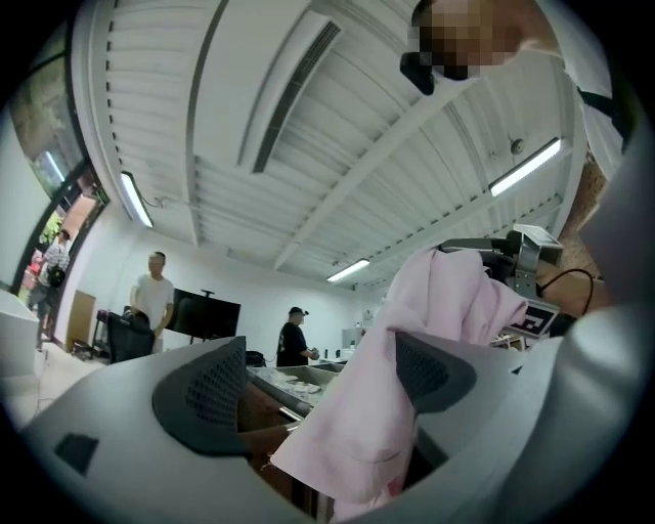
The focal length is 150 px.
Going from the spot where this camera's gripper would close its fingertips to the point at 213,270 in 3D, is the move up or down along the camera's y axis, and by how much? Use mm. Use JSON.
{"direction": "down", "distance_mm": 181}

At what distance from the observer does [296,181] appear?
5.847 feet

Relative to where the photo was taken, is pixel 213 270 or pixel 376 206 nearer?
pixel 376 206

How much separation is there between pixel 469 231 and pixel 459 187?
1.326 metres

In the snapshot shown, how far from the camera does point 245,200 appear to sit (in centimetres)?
200.6

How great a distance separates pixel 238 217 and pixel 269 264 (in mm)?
1511

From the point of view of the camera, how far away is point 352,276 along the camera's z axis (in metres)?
4.301

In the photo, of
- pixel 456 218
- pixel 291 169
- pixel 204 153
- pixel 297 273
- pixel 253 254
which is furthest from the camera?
pixel 297 273

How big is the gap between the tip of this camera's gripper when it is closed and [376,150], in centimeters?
171.6

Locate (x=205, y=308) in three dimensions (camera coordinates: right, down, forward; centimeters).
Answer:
(-209.5, 85.3, 221.6)

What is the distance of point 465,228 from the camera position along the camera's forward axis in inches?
91.23

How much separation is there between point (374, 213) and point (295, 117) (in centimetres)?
161.9

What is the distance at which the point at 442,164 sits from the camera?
54.75 inches

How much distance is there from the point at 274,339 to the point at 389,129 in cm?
393.4

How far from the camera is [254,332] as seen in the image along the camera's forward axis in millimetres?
2887

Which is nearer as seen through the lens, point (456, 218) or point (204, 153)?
point (204, 153)

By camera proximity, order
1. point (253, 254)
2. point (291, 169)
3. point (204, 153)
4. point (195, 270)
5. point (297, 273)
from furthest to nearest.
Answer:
point (297, 273), point (253, 254), point (195, 270), point (291, 169), point (204, 153)

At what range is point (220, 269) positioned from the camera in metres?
2.912

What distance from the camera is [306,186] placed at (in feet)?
6.075

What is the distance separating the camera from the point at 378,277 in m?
4.361

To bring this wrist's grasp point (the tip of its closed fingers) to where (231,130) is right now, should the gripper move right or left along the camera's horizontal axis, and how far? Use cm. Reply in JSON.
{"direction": "left", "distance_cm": 78.1}

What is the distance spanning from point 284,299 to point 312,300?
2.523ft

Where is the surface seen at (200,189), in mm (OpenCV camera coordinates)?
(-1834, -1019, 1770)

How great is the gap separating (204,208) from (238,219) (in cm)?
59.9

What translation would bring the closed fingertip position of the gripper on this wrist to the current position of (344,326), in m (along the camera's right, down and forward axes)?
(0.507, 1.838, 3.988)

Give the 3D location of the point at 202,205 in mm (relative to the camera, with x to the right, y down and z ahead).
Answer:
(-1998, -880, 2026)
